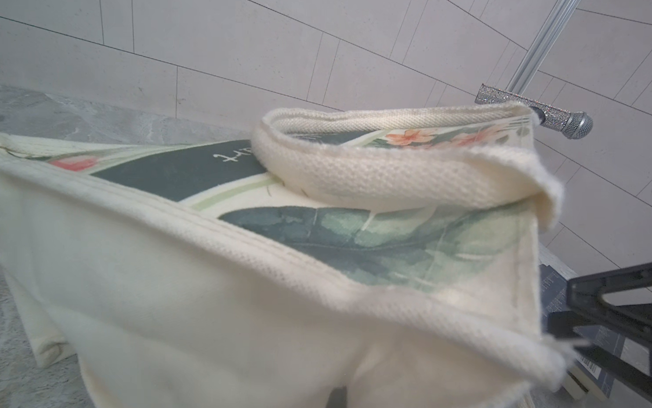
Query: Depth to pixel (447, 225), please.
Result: 9.8 centimetres
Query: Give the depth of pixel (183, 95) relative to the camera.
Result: 56.3 centimetres
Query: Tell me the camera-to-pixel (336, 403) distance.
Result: 7.3 centimetres
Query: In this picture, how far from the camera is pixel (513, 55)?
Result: 76.4 centimetres
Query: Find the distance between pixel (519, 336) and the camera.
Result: 6.2 centimetres
